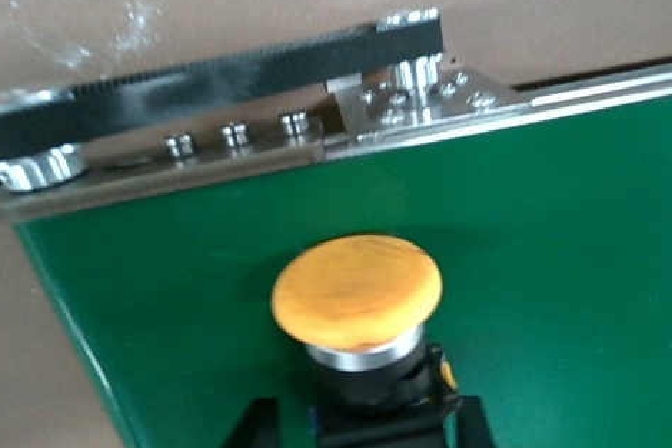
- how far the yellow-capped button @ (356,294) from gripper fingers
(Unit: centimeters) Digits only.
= 5.4
